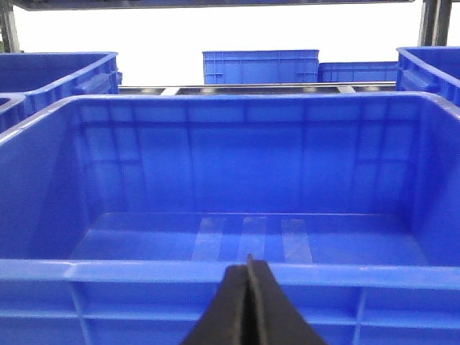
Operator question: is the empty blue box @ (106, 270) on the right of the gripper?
no

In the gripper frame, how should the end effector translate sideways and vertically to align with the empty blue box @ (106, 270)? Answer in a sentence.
The gripper should go 6.7 centimetres to the left and 3.4 centimetres down.

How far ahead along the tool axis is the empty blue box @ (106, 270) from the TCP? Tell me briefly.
6.5 centimetres in the pointing direction.

